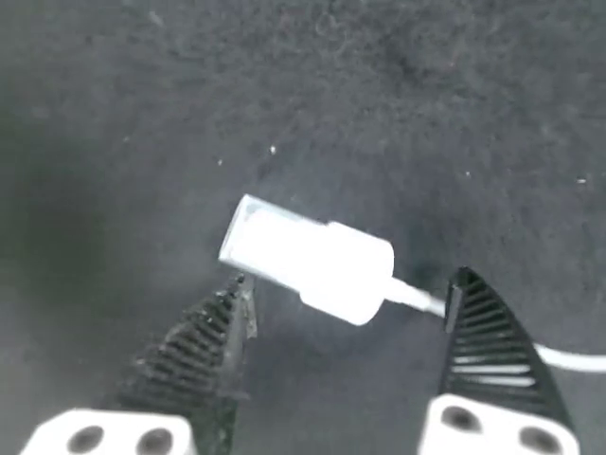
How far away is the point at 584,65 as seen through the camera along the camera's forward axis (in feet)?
0.368

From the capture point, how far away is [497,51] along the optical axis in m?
0.110

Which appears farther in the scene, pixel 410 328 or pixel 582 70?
pixel 410 328

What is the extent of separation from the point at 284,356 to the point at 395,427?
0.203 feet

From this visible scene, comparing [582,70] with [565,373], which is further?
[565,373]

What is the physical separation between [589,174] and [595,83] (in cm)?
2.7

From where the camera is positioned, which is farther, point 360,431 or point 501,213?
point 360,431

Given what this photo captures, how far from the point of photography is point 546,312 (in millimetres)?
150

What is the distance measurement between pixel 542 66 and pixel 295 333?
0.107 m

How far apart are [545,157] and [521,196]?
1.3 cm

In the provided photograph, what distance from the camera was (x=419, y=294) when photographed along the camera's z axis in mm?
146

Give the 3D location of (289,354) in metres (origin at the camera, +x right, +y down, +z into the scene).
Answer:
(-0.003, 0.046, 0.152)

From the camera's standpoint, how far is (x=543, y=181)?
12.5 cm

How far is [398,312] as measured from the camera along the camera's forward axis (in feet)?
0.485

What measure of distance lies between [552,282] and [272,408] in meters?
0.110

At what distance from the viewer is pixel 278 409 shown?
166 mm

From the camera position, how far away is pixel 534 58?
11.1 centimetres

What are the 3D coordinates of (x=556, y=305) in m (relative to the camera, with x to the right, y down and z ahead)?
(0.089, 0.028, 0.149)

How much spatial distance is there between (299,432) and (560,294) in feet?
0.361

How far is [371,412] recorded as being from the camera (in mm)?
170

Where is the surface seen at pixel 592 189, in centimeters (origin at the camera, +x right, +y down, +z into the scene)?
(8.7, -1.0, 12.7)
